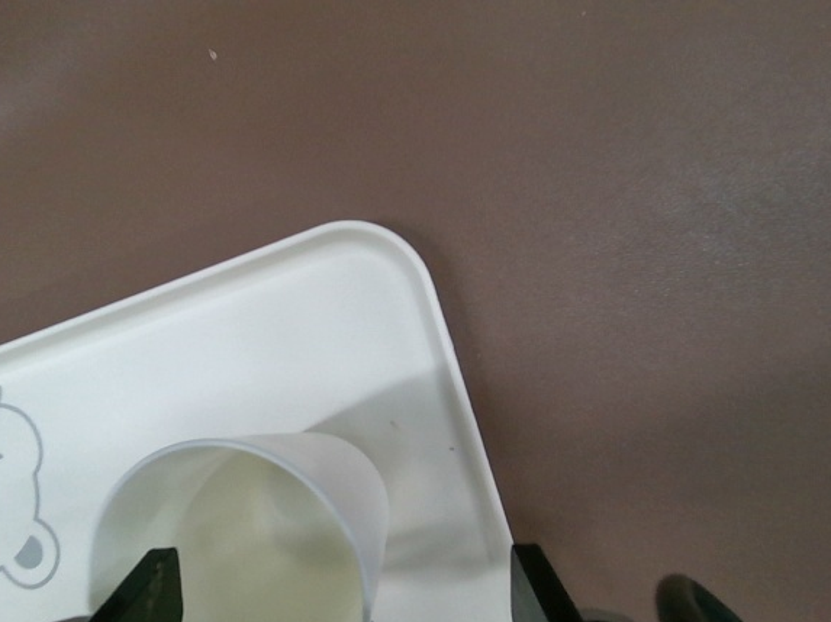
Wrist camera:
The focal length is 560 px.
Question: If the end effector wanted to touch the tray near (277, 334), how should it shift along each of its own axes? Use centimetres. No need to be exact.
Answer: 3 centimetres to the left, 6 centimetres up, 7 centimetres forward

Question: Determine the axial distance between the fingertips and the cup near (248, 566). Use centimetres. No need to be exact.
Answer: Roughly 4 centimetres

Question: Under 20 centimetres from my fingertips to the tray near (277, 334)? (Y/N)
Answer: Y

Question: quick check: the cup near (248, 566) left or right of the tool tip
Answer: Left

